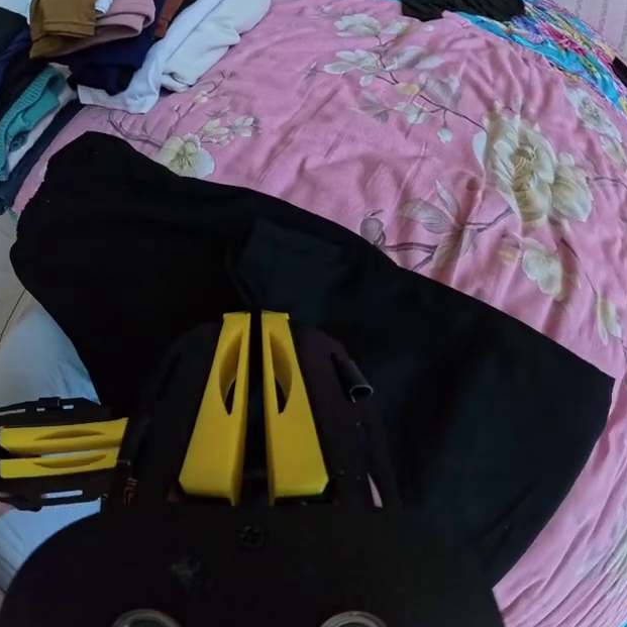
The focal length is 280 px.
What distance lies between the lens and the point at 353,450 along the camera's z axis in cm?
6.8

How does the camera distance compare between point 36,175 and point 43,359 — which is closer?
point 43,359

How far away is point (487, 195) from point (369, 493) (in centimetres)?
25.7

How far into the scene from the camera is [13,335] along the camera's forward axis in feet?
0.71

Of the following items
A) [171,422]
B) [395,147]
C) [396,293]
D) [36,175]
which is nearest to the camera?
[171,422]

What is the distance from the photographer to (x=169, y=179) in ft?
0.69

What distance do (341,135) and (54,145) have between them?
50.7 centimetres

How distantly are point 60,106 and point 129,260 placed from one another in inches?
17.61

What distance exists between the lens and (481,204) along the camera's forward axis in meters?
0.21

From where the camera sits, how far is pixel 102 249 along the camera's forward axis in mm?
207

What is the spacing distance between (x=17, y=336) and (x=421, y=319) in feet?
1.40

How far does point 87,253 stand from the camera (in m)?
0.21

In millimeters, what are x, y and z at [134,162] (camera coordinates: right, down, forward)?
(-169, -153, 217)

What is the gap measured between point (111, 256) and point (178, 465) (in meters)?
0.23

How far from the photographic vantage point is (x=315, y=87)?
0.27 meters

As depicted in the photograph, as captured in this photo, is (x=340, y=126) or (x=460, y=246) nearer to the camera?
(x=460, y=246)

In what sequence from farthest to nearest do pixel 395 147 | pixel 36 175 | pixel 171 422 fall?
pixel 36 175 > pixel 395 147 > pixel 171 422

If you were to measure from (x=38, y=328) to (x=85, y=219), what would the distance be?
0.15 metres

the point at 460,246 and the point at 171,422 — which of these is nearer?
the point at 171,422

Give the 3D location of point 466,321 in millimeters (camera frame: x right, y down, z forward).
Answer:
(111, 6, 193)

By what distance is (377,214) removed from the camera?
222 mm

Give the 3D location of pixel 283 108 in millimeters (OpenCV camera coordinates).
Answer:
(-22, -224, 264)

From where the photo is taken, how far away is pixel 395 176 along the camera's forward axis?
0.759 ft
